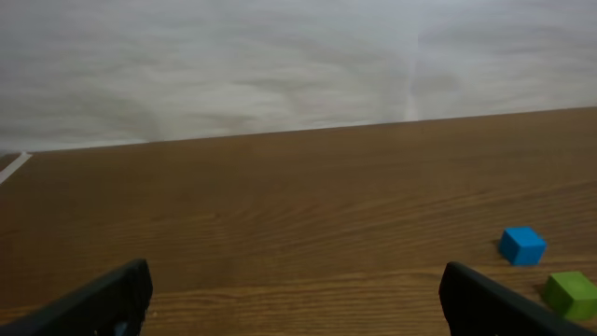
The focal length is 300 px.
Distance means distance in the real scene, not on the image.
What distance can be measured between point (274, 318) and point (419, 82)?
1.746ft

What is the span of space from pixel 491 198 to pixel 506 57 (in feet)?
1.163

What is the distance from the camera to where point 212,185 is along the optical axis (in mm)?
468

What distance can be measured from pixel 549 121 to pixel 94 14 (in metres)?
0.858

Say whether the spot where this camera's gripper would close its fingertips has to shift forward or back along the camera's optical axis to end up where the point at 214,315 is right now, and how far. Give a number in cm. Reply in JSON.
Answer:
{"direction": "forward", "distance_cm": 18.0}

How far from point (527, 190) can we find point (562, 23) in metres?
0.382

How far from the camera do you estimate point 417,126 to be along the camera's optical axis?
0.622 meters

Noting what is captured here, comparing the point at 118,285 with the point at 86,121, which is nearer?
the point at 118,285

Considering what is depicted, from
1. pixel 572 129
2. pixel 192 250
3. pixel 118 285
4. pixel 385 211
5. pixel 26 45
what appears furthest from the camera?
pixel 572 129

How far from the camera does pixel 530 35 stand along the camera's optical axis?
0.568 meters

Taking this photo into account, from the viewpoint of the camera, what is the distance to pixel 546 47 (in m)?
0.581

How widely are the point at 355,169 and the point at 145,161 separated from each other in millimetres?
371

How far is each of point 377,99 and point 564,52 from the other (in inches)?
14.56

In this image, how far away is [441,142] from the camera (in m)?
0.554

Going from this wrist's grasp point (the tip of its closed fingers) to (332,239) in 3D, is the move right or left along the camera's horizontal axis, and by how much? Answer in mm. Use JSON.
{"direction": "right", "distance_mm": 47}

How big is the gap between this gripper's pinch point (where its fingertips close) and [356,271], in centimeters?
23.5

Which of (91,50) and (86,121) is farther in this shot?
(86,121)

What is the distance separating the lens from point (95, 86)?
1.792 feet

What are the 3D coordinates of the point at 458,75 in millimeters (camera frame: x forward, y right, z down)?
(601, 334, -187)

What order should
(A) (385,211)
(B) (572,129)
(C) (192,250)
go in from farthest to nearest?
(B) (572,129)
(A) (385,211)
(C) (192,250)

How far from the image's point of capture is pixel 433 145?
54.5cm

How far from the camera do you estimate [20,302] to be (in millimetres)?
295

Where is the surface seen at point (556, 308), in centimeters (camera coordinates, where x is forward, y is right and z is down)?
(25.8, 22.8, 12.0)

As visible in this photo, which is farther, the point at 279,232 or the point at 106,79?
the point at 106,79

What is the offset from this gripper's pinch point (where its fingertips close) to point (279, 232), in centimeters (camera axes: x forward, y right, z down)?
(27.2, -1.5, 4.2)

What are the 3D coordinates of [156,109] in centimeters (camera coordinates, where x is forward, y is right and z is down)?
(58.1, -26.1, -11.4)

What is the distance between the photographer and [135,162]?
54.2cm
